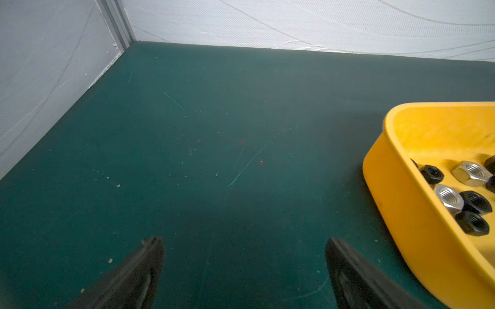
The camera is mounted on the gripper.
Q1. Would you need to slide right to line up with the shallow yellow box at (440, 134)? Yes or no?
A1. yes

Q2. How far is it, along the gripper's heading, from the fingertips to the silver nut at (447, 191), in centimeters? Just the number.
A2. 7.1

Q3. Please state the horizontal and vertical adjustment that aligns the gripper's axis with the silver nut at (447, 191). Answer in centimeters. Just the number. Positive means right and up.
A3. (19.8, -2.3)

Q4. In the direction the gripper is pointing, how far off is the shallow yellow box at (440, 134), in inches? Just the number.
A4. 4.5

